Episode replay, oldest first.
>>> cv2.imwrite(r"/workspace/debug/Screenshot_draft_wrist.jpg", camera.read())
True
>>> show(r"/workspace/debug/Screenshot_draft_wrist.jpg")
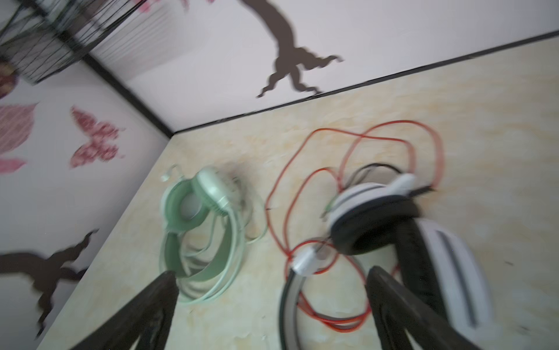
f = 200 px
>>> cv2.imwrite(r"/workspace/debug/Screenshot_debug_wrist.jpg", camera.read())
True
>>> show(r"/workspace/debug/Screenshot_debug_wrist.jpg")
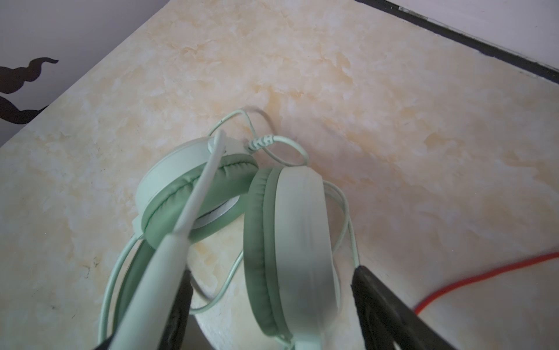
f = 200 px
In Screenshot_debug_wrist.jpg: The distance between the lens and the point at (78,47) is 37 centimetres.
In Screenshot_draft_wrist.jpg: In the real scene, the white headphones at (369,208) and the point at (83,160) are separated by 80 centimetres, point to point.
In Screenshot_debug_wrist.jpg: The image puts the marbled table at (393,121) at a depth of 21 centimetres.
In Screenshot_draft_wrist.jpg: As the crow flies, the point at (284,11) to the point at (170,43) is 33 centimetres.
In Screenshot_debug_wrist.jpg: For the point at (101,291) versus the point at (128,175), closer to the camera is the point at (101,291).
